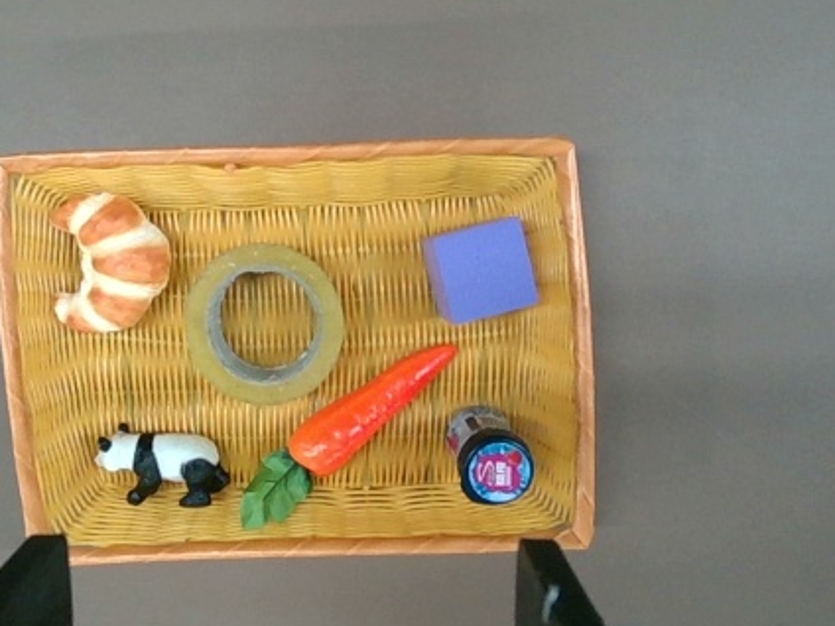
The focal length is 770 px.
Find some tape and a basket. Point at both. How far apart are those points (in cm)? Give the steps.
Tape: pixel (258, 384), depth ~ 53.4 cm
Basket: pixel (359, 207), depth ~ 57.3 cm
Gap across the image ~ 14.7 cm
Depth gap = 57.3 - 53.4 = 3.9 cm
Total distance = sqrt(gap across the image**2 + depth gap**2) = sqrt(14.7**2 + 3.9**2) = 15.2 cm
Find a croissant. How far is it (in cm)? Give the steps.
Location: (127, 256)
Edge pixels: (109, 193), (115, 329)
Apparent size = sqrt((115 - 109)**2 + (329 - 193)**2) = 136 px
Real size ~ 9.5 cm
Distance from the camera = focal length * real size / apparent size = 770 * 9.5 / 136 = 53.8 cm
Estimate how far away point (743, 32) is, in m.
0.568
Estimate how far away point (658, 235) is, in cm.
57.9
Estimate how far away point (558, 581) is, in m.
0.130
